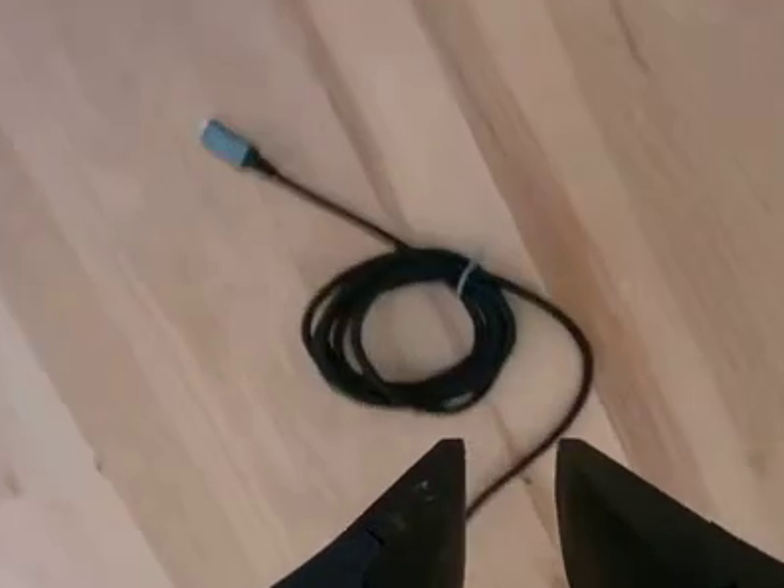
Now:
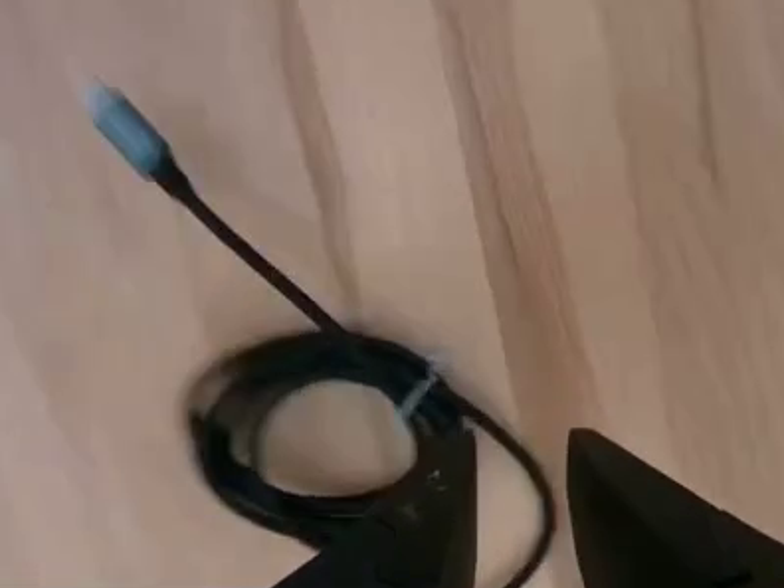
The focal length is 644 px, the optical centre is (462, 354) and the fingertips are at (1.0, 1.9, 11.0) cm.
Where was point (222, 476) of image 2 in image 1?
[335, 375]
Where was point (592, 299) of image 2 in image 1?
[578, 184]
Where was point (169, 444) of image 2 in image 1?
[286, 356]
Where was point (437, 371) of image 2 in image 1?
[476, 261]
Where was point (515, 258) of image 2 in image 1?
[515, 171]
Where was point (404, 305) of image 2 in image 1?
[442, 221]
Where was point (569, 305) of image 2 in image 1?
[561, 192]
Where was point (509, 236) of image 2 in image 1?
[508, 157]
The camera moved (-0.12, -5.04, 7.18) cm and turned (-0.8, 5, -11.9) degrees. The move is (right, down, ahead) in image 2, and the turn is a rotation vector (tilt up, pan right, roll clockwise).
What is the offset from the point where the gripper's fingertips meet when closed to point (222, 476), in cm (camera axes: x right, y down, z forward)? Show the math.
In image 1: (335, 375)
Lens distortion: small
Without the rotation = (335, 375) rotated by (0.8, -5, 11.9) degrees = (275, 333)
Parallax in y = 333 - 476 = -143 px
Pixels from centre = 333 - 354 = -21 px
Depth = (focal length × move down - pixels from centre × move ahead) / parallax = (644 × (-5.04) - (-21) × 7.18) / (-143) = (-3245.76 - (-150.78)) / (-143) = -3094.98 / (-143) = 21.6 cm
Right of the camera = (x - centre x) × depth / focal length = (222 - 462) × 21.6 / 644 = -8.0 cm
Down from the camera = (y - centre y) × depth / focal length = (476 - 354) × 21.6 / 644 = 4.1 cm
Offset = (right, down, depth) - fingertips = (-8.0, 4.1, 21.6) - (1.0, 1.9, 11.0) = (-9.0, 2.2, 10.6) cm
If I closed now, would that point be between the fingertips? no
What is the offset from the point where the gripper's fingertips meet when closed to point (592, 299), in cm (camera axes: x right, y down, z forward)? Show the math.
In image 1: (578, 184)
Lens distortion: small
Without the rotation = (578, 184) rotated by (0.8, -5, 11.9) degrees = (554, 198)
Parallax in y = 198 - 299 = -101 px
Pixels from centre = 198 - 354 = -156 px
Depth = (focal length × move down - pixels from centre × move ahead) / parallax = (644 × (-5.04) - (-156) × 7.18) / (-101) = (-3245.76 - (-1120.08)) / (-101) = -2125.68 / (-101) = 21.0 cm
Right of the camera = (x - centre x) × depth / focal length = (592 - 462) × 21.0 / 644 = 4.2 cm
Down from the camera = (y - centre y) × depth / focal length = (299 - 354) × 21.0 / 644 = -1.8 cm
Offset = (right, down, depth) - fingertips = (4.2, -1.8, 21.0) - (1.0, 1.9, 11.0) = (3.2, -3.7, 10.0) cm
If I closed now, would that point be between the fingertips? no
